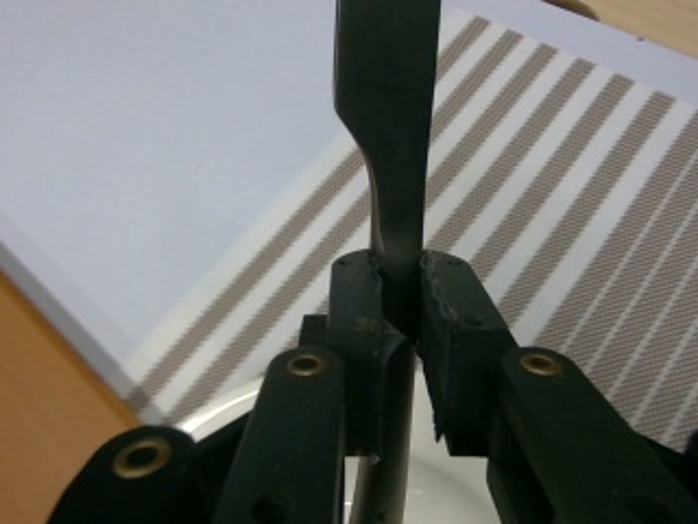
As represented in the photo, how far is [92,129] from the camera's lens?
12.12 inches

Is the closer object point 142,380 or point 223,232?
point 142,380

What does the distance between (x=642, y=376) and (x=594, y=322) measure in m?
0.029

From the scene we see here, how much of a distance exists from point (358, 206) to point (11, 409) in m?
0.200

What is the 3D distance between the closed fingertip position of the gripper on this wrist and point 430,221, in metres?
0.137

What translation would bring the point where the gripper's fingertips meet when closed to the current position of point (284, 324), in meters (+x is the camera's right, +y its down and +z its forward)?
(-0.042, 0.024, 0.122)

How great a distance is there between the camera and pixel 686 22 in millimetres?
273

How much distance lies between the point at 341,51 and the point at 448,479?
158mm

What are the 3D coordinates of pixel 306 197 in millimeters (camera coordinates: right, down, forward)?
(-23, -35, 261)

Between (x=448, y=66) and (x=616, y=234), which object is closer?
(x=616, y=234)

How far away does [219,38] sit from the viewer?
32.2 cm

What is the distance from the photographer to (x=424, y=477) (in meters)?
0.181

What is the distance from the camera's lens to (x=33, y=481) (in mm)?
219

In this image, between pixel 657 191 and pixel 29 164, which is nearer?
pixel 657 191

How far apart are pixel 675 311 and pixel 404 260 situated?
0.182 m

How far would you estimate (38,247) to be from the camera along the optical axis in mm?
277

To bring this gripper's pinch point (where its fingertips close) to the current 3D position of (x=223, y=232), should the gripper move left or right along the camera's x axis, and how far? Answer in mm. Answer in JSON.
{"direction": "left", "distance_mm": 79}

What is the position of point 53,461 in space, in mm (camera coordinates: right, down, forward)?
(-137, 93, 222)

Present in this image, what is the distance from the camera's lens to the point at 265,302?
0.241 meters

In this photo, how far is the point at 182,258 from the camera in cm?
25.9

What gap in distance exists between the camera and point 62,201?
0.944 feet

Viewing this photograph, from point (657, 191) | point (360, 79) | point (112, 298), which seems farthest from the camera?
point (112, 298)

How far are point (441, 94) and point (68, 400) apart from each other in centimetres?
25.5

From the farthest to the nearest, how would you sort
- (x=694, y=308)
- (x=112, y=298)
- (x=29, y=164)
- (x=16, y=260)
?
(x=29, y=164), (x=16, y=260), (x=112, y=298), (x=694, y=308)

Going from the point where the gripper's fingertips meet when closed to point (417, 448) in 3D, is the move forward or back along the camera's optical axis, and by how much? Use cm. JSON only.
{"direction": "forward", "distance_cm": 7.1}

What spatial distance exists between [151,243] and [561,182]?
222 mm

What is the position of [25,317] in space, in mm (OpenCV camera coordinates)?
(-173, 30, 254)
